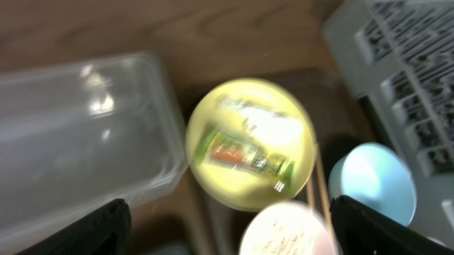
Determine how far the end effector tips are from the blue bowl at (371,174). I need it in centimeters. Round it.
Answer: 35 centimeters
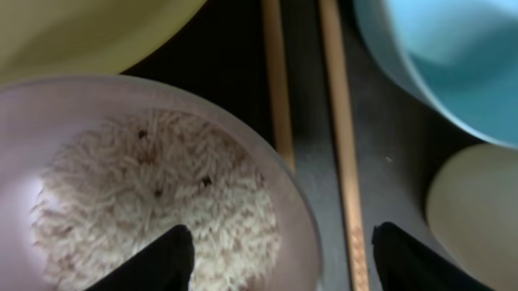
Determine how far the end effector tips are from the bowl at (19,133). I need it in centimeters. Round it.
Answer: 9 centimeters
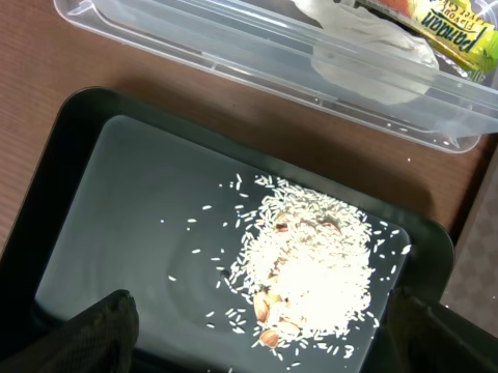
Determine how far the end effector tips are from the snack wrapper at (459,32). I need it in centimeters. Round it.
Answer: 25 centimeters
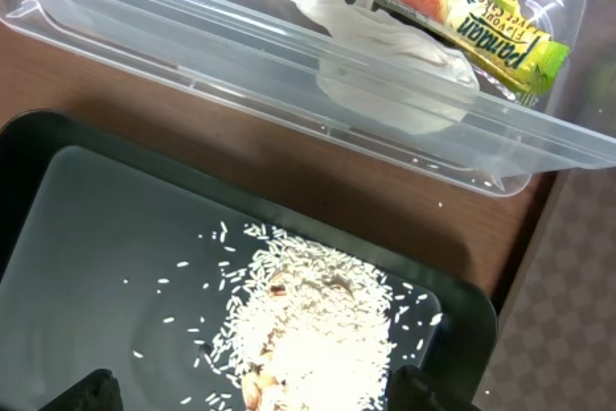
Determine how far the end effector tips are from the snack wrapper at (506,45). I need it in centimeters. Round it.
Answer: 25 centimeters
